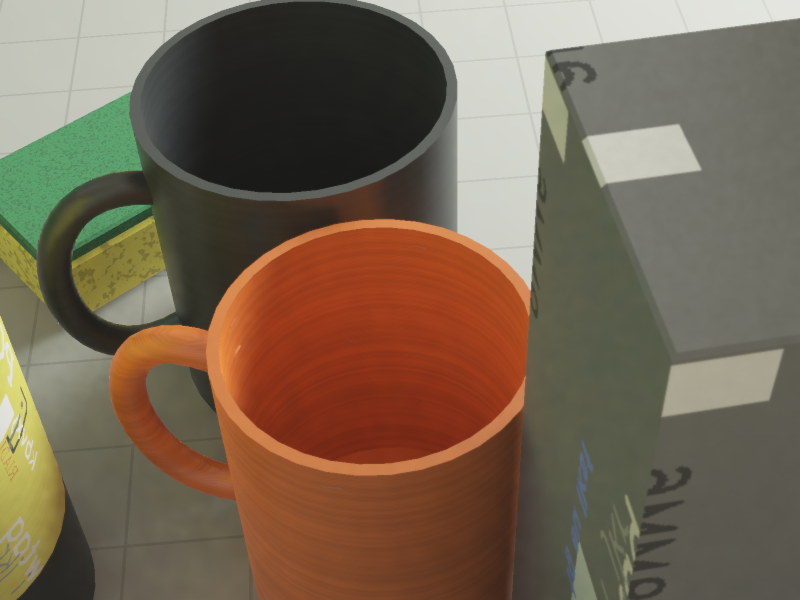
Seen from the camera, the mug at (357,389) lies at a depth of 37.8 centimetres.
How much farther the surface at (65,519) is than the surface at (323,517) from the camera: 5.2 centimetres.
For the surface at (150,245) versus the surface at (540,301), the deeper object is the surface at (150,245).
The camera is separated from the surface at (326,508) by 29.1 centimetres.
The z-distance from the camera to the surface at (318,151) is 43.3 centimetres.
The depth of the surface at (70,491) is 39.8 centimetres.
